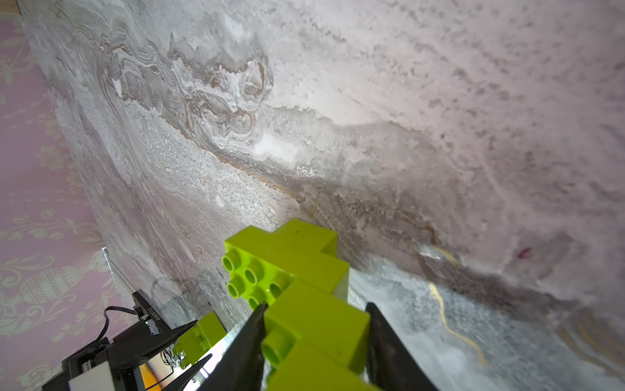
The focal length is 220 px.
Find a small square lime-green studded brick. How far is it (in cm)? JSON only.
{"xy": [309, 316], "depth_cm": 7.7}
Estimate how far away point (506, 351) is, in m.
0.090
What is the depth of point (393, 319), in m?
0.118
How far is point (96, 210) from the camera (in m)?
0.498
